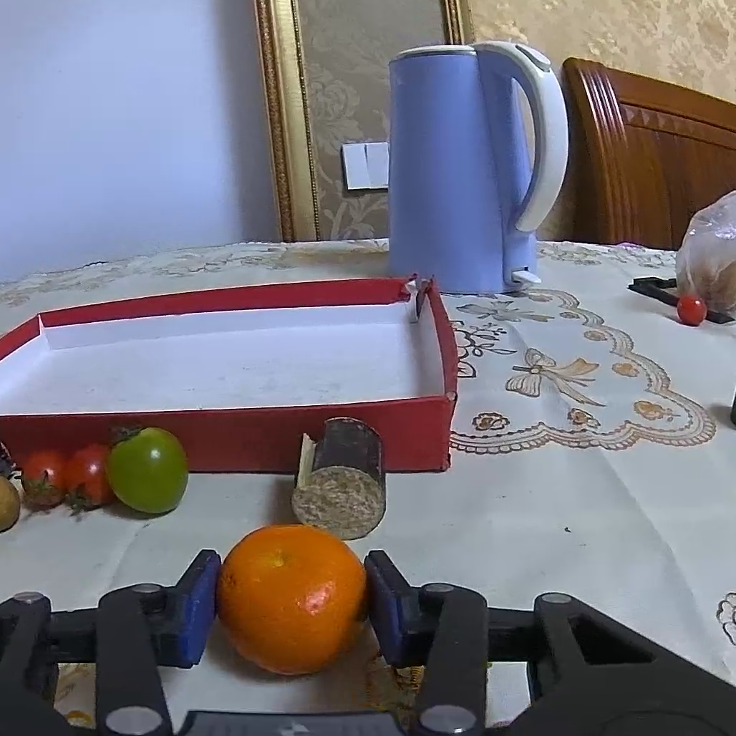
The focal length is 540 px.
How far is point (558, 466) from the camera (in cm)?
21.5
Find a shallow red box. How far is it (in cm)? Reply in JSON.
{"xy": [227, 438], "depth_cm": 22.6}
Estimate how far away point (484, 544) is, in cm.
18.1
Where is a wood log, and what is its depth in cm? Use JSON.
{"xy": [345, 488], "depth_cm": 18.3}
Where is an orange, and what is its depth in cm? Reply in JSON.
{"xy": [293, 599], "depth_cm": 11.8}
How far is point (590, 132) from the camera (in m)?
0.84
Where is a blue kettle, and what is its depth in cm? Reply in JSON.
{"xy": [470, 166], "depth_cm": 39.9}
